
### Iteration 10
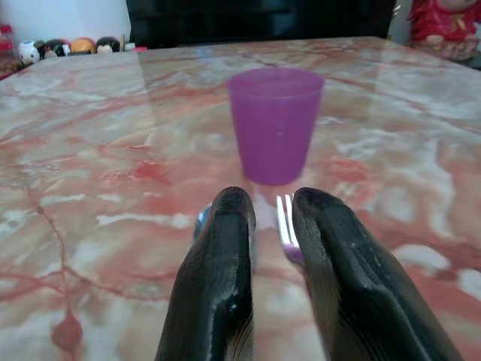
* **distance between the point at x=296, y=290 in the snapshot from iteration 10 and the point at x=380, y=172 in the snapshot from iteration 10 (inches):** 5.7
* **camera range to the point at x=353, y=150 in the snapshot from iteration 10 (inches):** 11.5

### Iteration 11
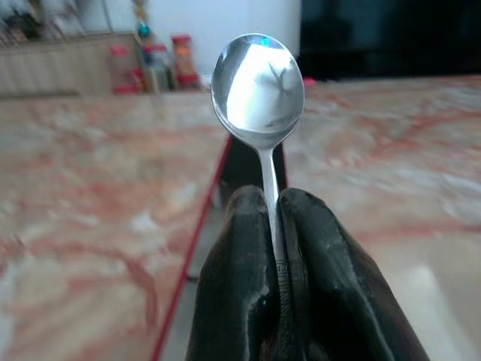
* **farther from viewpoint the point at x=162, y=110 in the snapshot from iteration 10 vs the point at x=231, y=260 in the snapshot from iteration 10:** point at x=162, y=110 in the snapshot from iteration 10

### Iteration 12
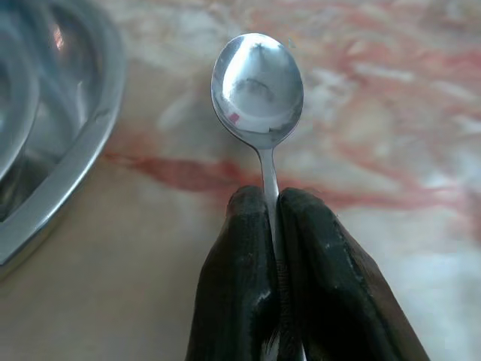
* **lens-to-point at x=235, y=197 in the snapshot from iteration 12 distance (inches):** 3.4

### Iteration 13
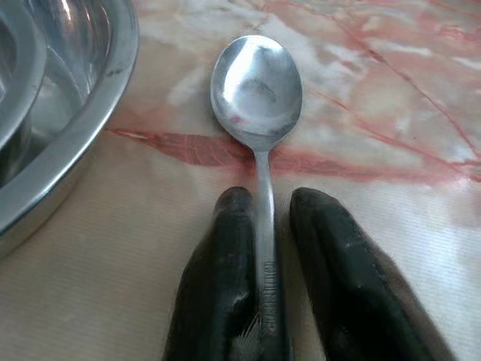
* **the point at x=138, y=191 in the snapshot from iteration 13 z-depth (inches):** 4.1
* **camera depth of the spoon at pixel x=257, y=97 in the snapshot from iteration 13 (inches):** 4.9
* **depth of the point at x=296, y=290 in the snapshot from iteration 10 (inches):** 6.7
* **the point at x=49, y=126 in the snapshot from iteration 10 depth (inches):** 15.2
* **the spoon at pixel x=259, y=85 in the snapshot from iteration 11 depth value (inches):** 4.9
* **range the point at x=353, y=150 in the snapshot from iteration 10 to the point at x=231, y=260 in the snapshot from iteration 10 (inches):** 10.2
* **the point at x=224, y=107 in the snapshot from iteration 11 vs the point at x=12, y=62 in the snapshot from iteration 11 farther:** point at x=12, y=62 in the snapshot from iteration 11
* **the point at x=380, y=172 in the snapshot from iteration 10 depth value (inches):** 10.2
